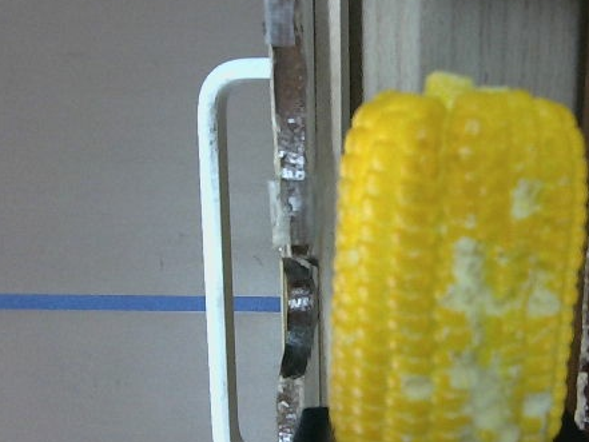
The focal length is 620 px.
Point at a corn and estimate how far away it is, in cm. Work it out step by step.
Location: (464, 184)
Endpoints: (332, 301), (572, 314)
Apparent span = sqrt((572 - 332)^2 + (314 - 301)^2) = 240 px
Real span: about 5.1 cm
Distance = focal length * real span / apparent span = 620 * 5.1 / 240 = 13.2 cm
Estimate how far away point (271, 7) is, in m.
0.18
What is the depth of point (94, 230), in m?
0.39
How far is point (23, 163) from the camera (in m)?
0.38
